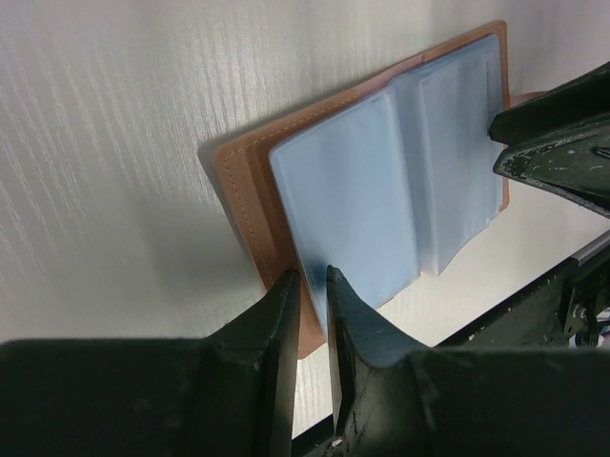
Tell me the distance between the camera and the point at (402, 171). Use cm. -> Its depth is about 16.0 cm.
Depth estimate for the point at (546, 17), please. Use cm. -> Looks like 19.4 cm.
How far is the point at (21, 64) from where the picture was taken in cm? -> Close to 8.7 cm.
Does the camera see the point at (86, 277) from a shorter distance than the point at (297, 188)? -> Yes.
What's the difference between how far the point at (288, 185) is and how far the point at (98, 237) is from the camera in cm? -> Something like 2.0 cm.
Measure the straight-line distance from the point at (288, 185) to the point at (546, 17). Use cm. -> About 17.7 cm apart.
